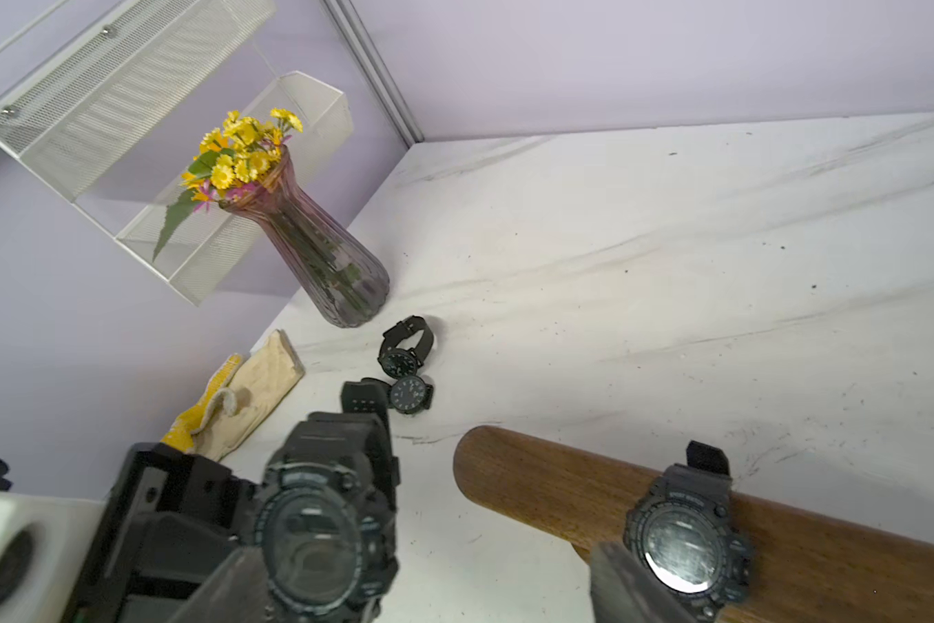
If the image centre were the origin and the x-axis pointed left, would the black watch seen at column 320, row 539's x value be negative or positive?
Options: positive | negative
positive
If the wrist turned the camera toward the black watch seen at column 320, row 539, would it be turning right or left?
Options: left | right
left
